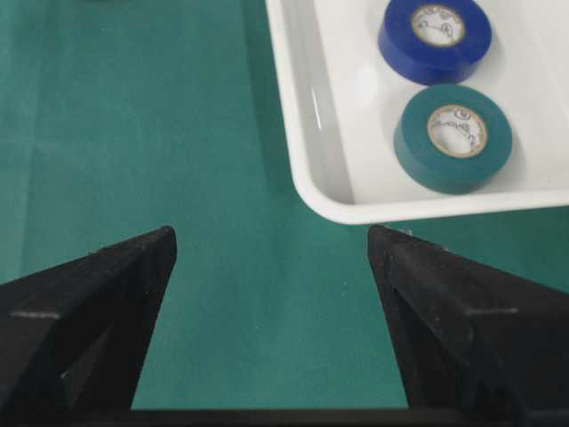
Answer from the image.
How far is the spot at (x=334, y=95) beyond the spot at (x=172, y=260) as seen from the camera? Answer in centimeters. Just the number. 22.8
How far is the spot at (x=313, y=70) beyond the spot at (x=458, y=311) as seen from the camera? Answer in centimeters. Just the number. 29.4
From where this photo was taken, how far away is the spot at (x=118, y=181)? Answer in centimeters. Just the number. 34.4
